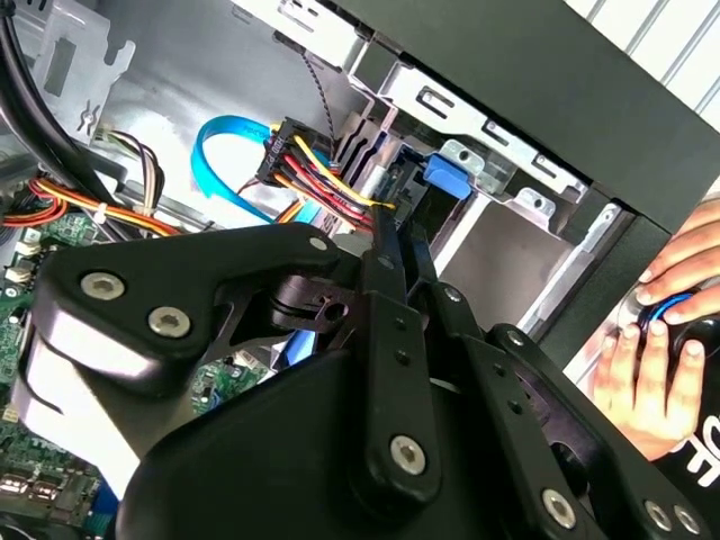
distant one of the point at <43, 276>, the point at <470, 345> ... The point at <470, 345>.
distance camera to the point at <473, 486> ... 2.9 in.
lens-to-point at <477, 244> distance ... 10.7 in.
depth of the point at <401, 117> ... 7.0 in.
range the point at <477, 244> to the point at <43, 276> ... 9.3 in.
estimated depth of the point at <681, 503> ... 3.2 in.
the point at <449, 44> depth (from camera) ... 5.0 in.
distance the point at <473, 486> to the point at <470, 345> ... 1.3 in.
